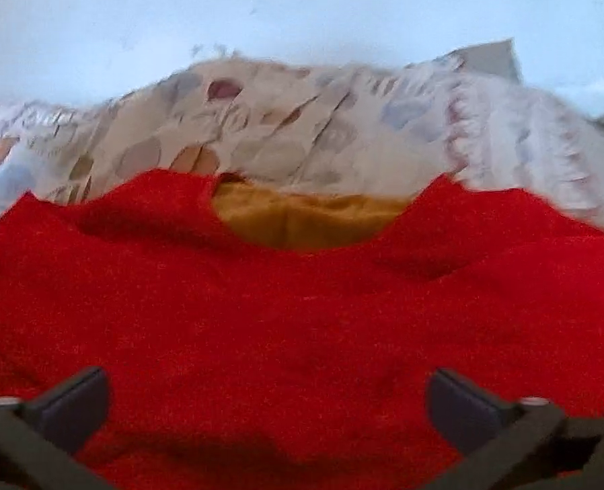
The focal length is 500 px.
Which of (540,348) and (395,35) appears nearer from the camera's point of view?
(540,348)

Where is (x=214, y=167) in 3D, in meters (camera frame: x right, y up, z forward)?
(-0.081, 0.072, 0.454)

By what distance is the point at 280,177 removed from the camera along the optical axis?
438 millimetres

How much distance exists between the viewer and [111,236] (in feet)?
1.179

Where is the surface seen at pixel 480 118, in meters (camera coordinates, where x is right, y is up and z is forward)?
(0.182, 0.128, 0.475)

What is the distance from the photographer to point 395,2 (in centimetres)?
117.9

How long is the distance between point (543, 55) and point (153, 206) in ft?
3.886

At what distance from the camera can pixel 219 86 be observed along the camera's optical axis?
0.586 m

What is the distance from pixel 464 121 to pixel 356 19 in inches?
34.88

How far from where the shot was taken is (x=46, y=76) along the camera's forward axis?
4.827 feet

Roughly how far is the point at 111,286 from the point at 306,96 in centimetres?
36.3

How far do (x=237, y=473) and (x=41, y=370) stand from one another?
0.128 meters

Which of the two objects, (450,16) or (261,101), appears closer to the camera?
(261,101)

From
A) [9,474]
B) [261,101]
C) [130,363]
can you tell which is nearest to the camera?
[9,474]

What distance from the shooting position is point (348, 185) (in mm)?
419

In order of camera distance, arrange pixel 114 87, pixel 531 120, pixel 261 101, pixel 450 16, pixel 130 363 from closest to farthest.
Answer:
pixel 130 363
pixel 531 120
pixel 261 101
pixel 450 16
pixel 114 87

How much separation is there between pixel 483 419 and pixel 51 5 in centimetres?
173.0

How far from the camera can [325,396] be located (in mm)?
195

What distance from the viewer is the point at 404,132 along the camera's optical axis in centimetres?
48.0

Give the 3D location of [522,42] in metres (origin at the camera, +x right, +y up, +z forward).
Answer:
(0.584, 0.531, 1.146)

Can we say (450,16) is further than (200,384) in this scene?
Yes

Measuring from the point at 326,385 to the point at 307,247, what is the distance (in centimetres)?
13.7

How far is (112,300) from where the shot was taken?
28.1 centimetres
